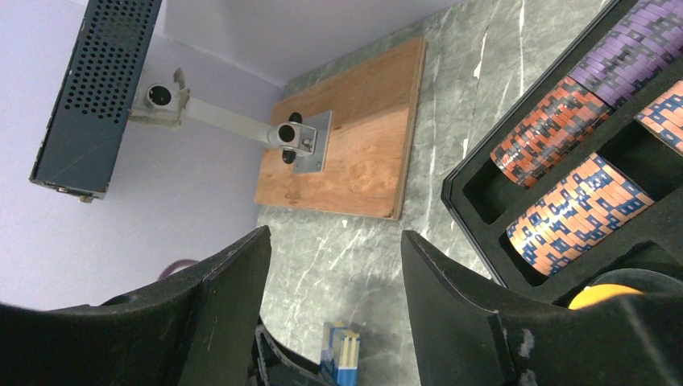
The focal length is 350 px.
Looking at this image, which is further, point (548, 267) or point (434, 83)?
point (434, 83)

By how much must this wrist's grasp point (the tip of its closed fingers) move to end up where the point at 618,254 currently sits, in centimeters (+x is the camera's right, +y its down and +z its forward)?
(14.9, 1.5, 3.5)

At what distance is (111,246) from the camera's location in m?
0.65

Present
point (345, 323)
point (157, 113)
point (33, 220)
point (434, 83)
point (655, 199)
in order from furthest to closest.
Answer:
point (33, 220) → point (157, 113) → point (345, 323) → point (434, 83) → point (655, 199)

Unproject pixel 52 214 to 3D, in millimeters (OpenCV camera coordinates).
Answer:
(-511, 40, 599)

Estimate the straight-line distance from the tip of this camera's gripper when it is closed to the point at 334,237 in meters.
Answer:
0.35

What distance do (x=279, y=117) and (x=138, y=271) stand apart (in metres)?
0.41

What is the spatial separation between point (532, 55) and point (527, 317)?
1.071ft

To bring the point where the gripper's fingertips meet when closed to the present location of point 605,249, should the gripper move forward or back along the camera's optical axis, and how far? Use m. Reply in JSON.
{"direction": "forward", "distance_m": 0.040}

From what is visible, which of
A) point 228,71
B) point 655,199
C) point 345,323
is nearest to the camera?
point 655,199

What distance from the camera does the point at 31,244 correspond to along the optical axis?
586mm

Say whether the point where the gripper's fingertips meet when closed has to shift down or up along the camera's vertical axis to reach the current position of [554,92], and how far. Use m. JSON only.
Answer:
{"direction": "up", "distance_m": 0.080}

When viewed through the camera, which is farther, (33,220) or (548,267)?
(33,220)

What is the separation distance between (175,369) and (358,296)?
37.9 cm

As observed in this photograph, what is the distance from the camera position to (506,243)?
24.1 centimetres

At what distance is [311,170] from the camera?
0.57m

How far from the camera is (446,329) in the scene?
3.08 inches

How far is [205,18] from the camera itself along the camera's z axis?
0.59 meters

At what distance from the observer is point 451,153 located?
0.36 m

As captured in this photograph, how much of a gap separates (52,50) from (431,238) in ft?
2.27

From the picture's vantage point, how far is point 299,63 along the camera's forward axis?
668 mm

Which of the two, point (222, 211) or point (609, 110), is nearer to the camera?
point (609, 110)

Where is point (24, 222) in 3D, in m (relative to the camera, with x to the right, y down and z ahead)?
(-0.541, 0.052, 0.579)

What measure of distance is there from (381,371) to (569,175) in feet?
0.94

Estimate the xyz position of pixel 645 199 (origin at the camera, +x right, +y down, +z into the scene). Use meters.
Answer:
(0.151, 0.004, 0.176)

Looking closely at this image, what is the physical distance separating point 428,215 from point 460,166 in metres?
0.10

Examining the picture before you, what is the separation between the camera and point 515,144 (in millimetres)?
228
